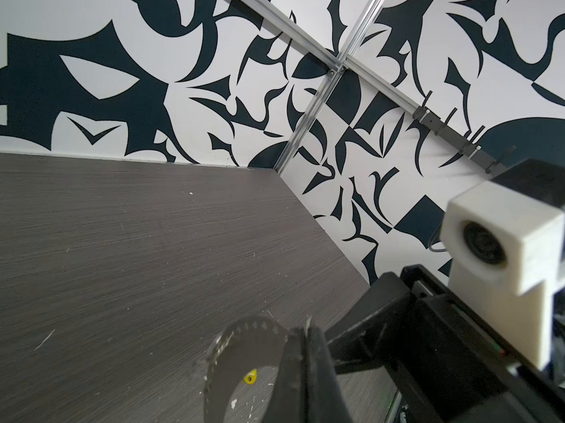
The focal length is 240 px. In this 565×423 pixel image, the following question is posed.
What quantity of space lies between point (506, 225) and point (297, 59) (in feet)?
2.511

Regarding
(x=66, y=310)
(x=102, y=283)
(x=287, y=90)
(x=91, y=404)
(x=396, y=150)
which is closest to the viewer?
(x=91, y=404)

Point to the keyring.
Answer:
(217, 347)

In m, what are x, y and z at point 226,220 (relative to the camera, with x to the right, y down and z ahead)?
(-0.136, 0.020, 0.619)

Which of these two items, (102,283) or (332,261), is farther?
(332,261)

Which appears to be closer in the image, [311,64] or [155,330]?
[155,330]

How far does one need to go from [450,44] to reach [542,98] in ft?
0.825

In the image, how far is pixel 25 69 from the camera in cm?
42.4

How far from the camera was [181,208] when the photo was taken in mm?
573

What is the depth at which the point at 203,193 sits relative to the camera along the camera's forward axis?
0.652m

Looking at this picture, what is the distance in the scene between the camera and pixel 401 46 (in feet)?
2.247

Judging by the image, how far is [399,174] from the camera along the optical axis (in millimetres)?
724

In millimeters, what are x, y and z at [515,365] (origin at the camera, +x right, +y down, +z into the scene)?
(109, 67, 106)

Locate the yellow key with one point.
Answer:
[251, 376]

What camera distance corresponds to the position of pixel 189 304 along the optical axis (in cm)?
42.6

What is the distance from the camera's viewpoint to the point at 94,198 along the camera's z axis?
1.571 feet

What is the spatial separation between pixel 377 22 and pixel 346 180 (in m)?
0.473

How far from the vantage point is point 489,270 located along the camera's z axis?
0.303 ft

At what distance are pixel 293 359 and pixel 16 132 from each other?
25.17 inches
